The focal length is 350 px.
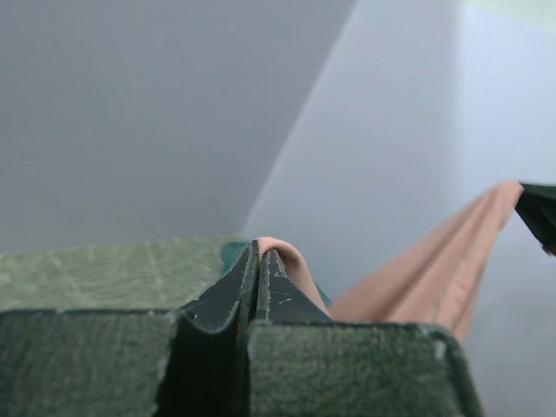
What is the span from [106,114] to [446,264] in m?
0.67

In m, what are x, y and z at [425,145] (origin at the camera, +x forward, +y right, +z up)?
(0.827, 0.352, 0.150)

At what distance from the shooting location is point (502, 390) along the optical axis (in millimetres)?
718

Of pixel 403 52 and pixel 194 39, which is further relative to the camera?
pixel 403 52

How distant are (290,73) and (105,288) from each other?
27.90 inches

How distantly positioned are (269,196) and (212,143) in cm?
30.5

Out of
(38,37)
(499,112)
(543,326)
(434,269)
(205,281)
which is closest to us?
(434,269)

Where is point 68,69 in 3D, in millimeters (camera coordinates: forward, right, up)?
(607, -370, 246)

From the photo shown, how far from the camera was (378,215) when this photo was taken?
90.3 cm

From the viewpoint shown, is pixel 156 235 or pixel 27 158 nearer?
pixel 27 158

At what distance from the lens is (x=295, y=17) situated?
33.39 inches

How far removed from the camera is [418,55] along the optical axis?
835 millimetres

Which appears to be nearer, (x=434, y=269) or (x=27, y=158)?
(x=434, y=269)

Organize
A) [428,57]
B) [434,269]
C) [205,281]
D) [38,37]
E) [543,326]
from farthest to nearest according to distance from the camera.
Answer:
[205,281], [428,57], [543,326], [38,37], [434,269]

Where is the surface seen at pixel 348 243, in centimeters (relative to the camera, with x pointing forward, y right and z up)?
(96.1, 19.5, -9.8)

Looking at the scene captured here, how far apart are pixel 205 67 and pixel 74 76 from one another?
268 mm

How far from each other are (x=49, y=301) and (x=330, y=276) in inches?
26.95

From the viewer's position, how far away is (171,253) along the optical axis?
0.96 metres

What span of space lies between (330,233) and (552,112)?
0.57 metres

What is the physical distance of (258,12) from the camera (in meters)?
0.78

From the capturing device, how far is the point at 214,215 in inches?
42.83

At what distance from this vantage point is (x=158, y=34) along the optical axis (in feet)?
2.19

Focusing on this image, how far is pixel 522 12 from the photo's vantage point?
70.3cm
